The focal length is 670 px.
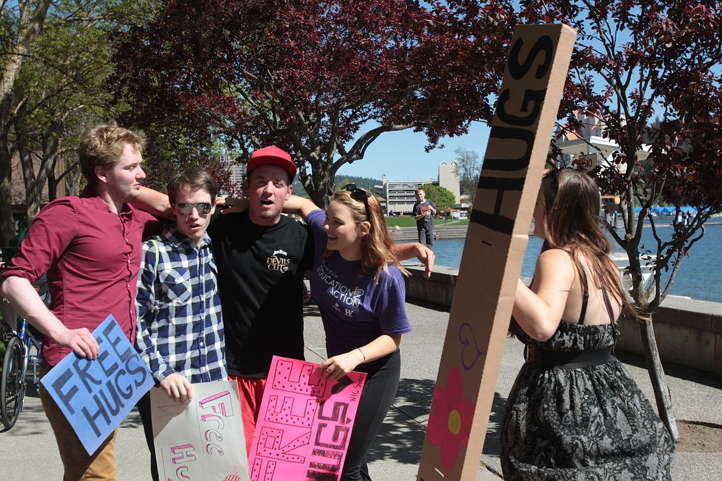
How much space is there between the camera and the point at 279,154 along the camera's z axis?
10.1 ft

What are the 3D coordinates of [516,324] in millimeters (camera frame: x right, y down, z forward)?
(614, 332, 2631)

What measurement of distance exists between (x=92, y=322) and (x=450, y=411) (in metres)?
1.56

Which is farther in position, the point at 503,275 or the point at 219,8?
the point at 219,8

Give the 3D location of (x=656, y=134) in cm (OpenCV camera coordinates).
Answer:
(214, -77, 483)

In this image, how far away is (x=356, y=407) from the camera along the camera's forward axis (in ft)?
9.45

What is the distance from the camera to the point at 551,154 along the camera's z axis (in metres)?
5.16

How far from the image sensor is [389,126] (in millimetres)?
12531

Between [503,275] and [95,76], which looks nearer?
[503,275]

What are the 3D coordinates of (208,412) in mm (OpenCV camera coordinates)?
(-643, 726, 2812)

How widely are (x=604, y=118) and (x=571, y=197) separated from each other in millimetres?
3010

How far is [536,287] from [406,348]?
6.36 meters

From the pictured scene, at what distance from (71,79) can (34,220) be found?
17980 millimetres

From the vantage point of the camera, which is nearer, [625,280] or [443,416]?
[443,416]

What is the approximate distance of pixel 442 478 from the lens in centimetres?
198

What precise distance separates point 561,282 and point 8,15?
17350mm

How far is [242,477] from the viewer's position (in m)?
2.81

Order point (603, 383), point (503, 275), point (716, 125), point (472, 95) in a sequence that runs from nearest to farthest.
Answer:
point (503, 275), point (603, 383), point (716, 125), point (472, 95)

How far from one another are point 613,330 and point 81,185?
165 ft

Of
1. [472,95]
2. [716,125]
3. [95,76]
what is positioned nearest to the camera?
[716,125]

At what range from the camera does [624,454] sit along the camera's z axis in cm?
234

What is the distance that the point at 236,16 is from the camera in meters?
9.73

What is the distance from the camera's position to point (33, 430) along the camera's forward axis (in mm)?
5676
